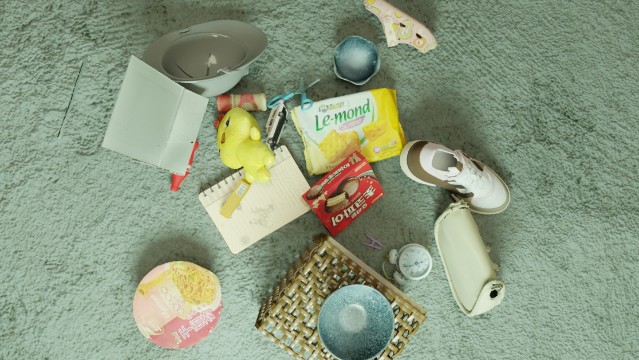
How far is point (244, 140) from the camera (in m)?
1.067
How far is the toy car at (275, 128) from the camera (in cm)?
116.6
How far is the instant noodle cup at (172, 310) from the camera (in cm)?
111.5
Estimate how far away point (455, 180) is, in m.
1.099
